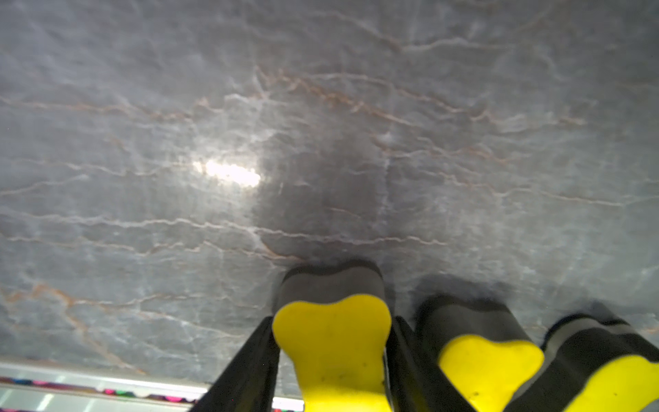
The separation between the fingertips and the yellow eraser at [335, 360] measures 17 mm.
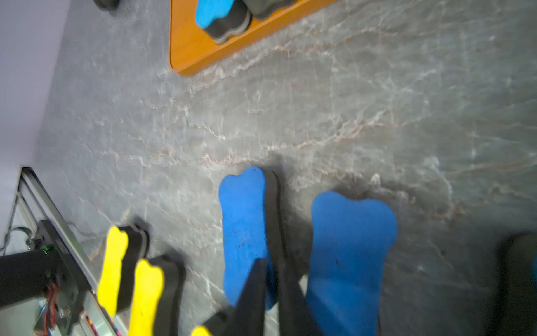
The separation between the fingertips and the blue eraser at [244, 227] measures 25 mm.
